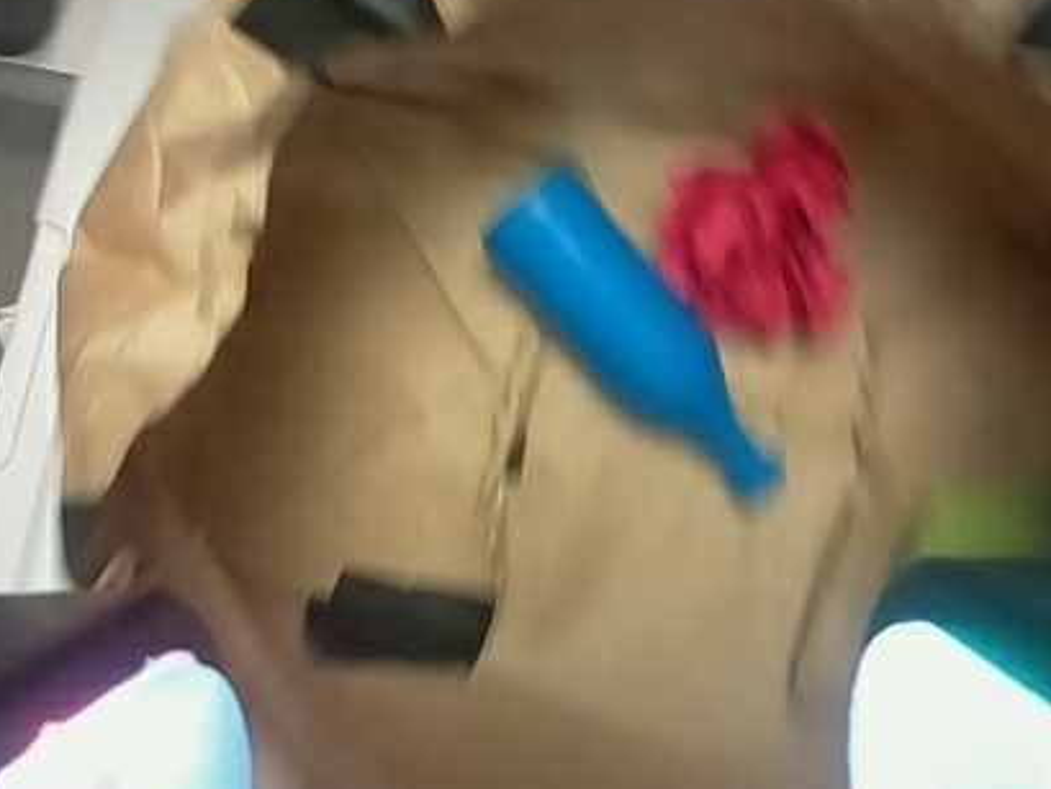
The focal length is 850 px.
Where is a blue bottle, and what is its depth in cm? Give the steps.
Location: (556, 248)
Edges: (518, 200), (767, 494)
Apparent size = √((767 − 518)² + (494 − 200)²) = 385 px
Physical size ≈ 11.4 cm
Distance from the camera = focal length × physical size ÷ apparent size = 850 × 11.4 ÷ 385 = 25.2 cm
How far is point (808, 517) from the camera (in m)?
0.253
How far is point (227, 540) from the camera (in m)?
0.263
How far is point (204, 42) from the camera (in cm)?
16.1
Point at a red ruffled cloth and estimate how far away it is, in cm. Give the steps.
Location: (746, 253)
Edges: (754, 150), (754, 335)
Apparent size = 335 − 150 = 185 px
Physical size ≈ 5.4 cm
Distance from the camera = focal length × physical size ÷ apparent size = 850 × 5.4 ÷ 185 = 24.8 cm
